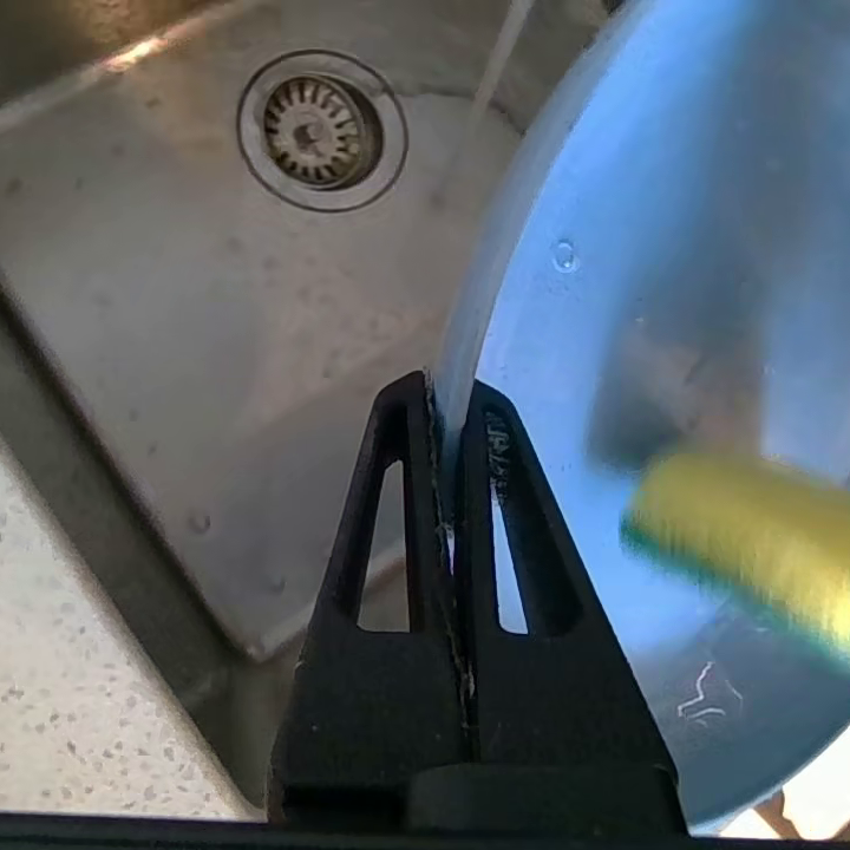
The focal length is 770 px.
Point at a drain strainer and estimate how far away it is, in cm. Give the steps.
Location: (322, 119)
Opposite edges: (240, 131), (406, 131)
Span in pixels = 406 - 240 = 166 px
Real span ~ 11.8 cm
Depth = focal length * real span / span in pixels = 770 * 11.8 / 166 = 54.7 cm
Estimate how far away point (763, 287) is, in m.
0.198
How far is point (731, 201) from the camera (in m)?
0.181
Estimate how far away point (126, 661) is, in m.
0.249
